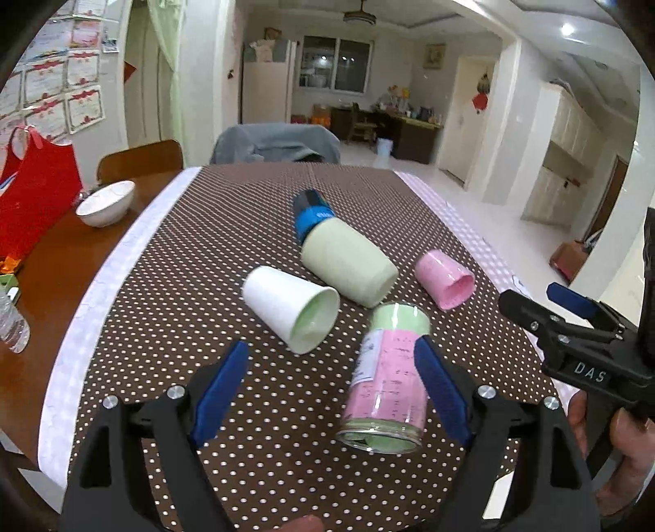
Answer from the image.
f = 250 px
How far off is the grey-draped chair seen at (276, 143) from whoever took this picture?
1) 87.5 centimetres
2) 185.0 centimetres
1) 87.5 centimetres
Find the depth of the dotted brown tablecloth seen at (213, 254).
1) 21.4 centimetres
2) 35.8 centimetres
2) 35.8 centimetres
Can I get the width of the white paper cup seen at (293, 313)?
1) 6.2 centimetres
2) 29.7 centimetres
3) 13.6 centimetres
1) 6.2 centimetres
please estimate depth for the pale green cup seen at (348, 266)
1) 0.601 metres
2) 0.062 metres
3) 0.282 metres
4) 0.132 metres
3) 0.282 metres
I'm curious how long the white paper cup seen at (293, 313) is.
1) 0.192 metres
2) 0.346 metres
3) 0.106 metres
3) 0.106 metres
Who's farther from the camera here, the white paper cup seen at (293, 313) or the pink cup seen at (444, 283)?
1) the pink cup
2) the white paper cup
1) the pink cup
